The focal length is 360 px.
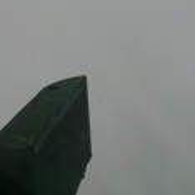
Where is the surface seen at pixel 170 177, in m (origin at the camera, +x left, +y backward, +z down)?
(-0.038, -0.186, 0.041)

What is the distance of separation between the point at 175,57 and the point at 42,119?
0.503 feet

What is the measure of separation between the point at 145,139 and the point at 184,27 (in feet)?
0.268

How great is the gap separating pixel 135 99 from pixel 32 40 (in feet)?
0.250

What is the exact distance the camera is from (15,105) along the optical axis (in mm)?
216

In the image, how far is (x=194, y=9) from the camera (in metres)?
0.236

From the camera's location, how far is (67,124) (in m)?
0.086

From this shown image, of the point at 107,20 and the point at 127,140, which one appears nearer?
the point at 127,140

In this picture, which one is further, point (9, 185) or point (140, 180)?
point (140, 180)

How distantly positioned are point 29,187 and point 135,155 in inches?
4.95

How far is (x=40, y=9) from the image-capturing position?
0.249m

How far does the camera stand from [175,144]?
194 mm

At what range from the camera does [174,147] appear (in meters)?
0.193

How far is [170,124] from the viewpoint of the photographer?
200mm

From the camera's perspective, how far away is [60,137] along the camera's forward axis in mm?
83

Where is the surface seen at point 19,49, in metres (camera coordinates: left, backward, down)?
(0.046, -0.235, -0.030)

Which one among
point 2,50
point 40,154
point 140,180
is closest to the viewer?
point 40,154

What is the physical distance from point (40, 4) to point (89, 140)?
171mm

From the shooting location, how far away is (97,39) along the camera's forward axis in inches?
9.17

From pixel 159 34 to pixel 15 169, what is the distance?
0.174 m

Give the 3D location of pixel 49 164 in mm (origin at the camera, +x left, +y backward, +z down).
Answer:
(9, -78, 13)

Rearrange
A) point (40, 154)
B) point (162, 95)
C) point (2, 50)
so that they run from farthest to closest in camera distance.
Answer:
point (2, 50) > point (162, 95) > point (40, 154)

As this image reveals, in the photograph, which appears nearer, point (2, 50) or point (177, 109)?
point (177, 109)
